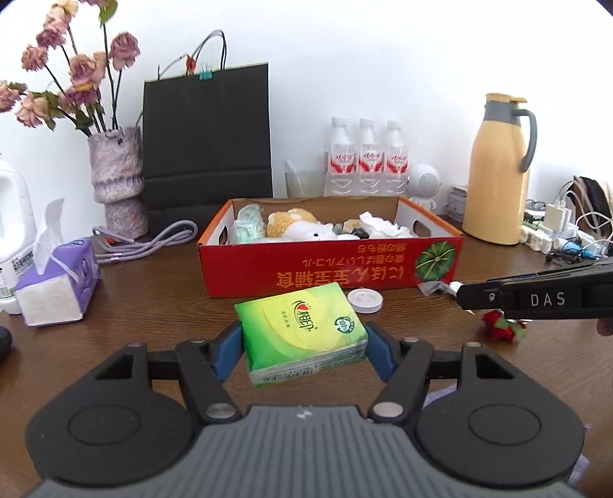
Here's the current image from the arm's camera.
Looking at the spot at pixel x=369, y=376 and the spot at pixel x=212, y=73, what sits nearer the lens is the spot at pixel x=369, y=376.
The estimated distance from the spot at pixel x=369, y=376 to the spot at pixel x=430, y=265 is 18.0 cm.
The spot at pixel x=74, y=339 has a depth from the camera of 24.0 cm.
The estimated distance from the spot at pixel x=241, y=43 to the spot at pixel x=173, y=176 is 32.7 cm.
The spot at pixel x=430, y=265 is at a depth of 33.7 cm.
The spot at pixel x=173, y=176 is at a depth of 48.3 cm.
